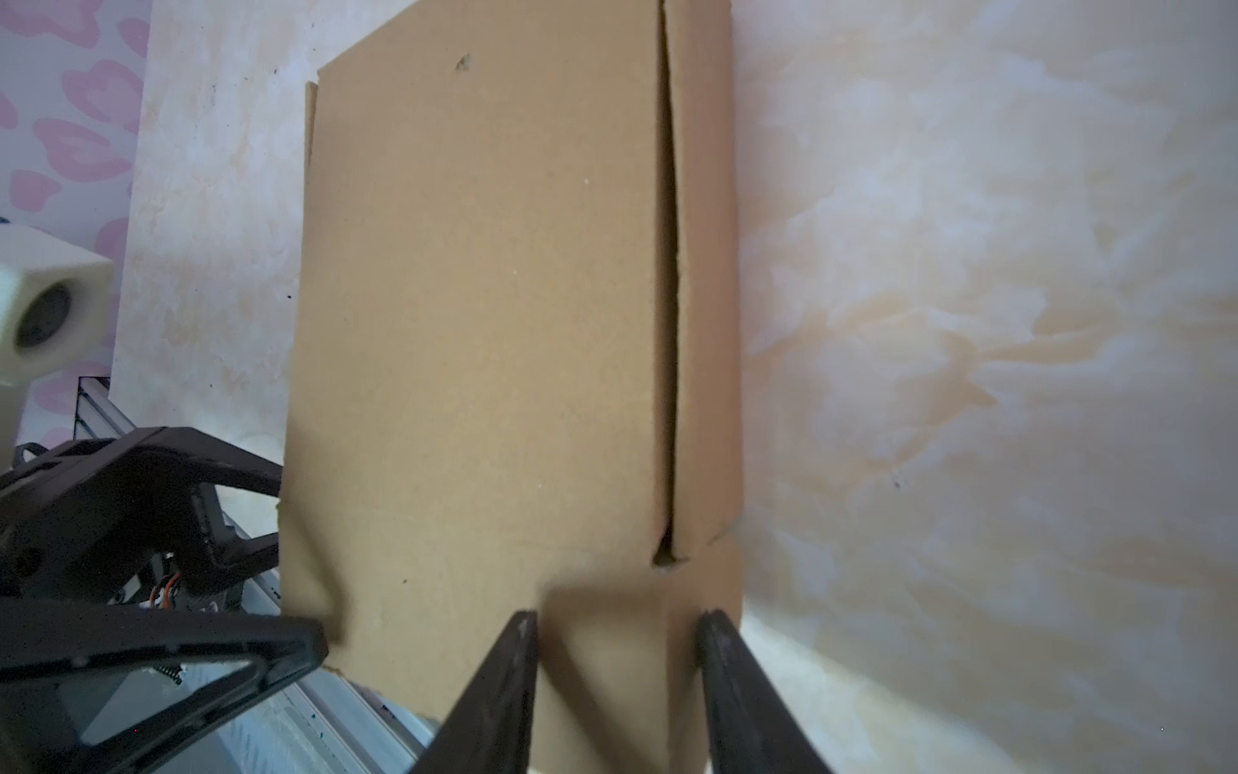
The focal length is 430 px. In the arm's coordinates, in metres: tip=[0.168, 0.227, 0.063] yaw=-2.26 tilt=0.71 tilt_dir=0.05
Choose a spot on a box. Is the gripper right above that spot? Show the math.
Box: at (513, 466)
Going straight down, the gripper lands at: (610, 636)
Error right in the picture: about -0.026 m
Error up in the picture: about 0.033 m
Picture right, in the arm's axes = (cos(yaw), sin(yaw)) = (cos(-2.26), sin(-2.26)) = (-0.636, -0.772)
Picture up, in the arm's axes = (-sin(yaw), cos(yaw)) = (0.772, -0.636)
Move = error right * picture right + error up * picture up = -0.026 * (-0.636, -0.772) + 0.033 * (0.772, -0.636) = (0.042, -0.001) m
Target = tip + move = (0.168, 0.227) + (0.042, -0.001) = (0.210, 0.226) m
Length of the move = sqrt(0.042^2 + (-0.001)^2) = 0.042 m
Lined up (within 0.02 m)? 0.042 >= 0.02, so no
